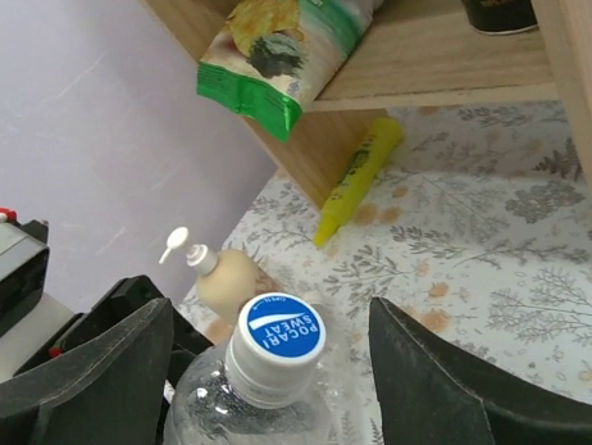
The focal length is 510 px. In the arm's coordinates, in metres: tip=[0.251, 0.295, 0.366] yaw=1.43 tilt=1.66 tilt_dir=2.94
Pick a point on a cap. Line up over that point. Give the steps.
Cap: pixel (278, 346)
Spot straight below the gripper: (318, 355)
Offset right in the image ≈ -0.010 m
Offset up in the image ≈ 0.003 m
Image right, in the arm's axes = (cos(yaw), sin(yaw)) = (cos(1.43), sin(1.43)) = (0.140, 0.990)
Image up, in the arm's axes = (-sin(yaw), cos(yaw)) = (-0.990, 0.140)
Move = offset right × image right + offset up × image up = -0.010 × (0.140, 0.990) + 0.003 × (-0.990, 0.140) = (-0.004, -0.009) m
Goal = tip + move = (0.251, 0.295) + (-0.004, -0.009) = (0.247, 0.286) m
Length of the move = √((-0.004)² + (-0.009)²) = 0.010 m
Lined up before the move (within 0.02 m)? 0.010 < 0.02, so yes
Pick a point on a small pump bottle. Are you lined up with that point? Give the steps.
Small pump bottle: pixel (217, 273)
Spot straight below the gripper: (318, 355)
Offset right in the image ≈ -0.228 m
Offset up in the image ≈ 0.297 m
Image right, in the arm's axes = (cos(yaw), sin(yaw)) = (cos(1.43), sin(1.43)) = (0.140, 0.990)
Image up, in the arm's axes = (-sin(yaw), cos(yaw)) = (-0.990, 0.140)
Move = offset right × image right + offset up × image up = -0.228 × (0.140, 0.990) + 0.297 × (-0.990, 0.140) = (-0.326, -0.184) m
Goal = tip + move = (0.251, 0.295) + (-0.326, -0.184) = (-0.075, 0.111) m
Length of the move = √((-0.326)² + (-0.184)²) = 0.374 m
Lined up (within 0.02 m)? 0.374 ≥ 0.02, so no
